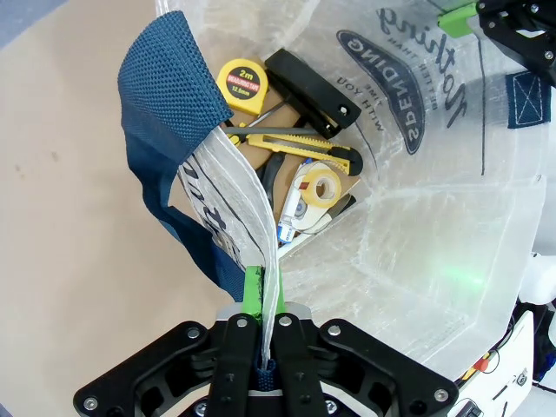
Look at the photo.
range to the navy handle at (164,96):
0.108m
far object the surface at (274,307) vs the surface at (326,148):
The surface at (326,148)
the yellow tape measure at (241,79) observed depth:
0.359m
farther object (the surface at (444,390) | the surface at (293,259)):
The surface at (293,259)
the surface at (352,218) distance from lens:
0.426m
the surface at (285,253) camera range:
0.412m
